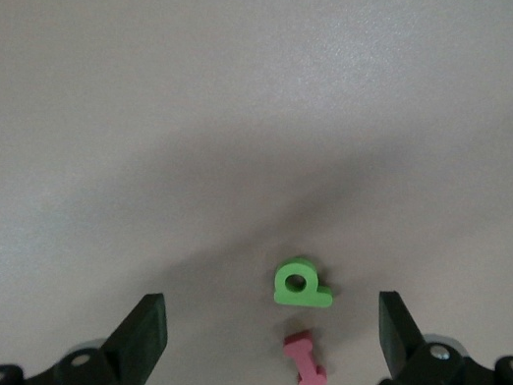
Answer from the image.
Prompt: how far forward must the claw go to be level with the green letter located at (300, 283)
In mm, please.
Response: 48 millimetres.

Prompt: How far left or right of the fingertips is the green letter located at (300, 283) (mm)?
Response: Right: 13 millimetres.

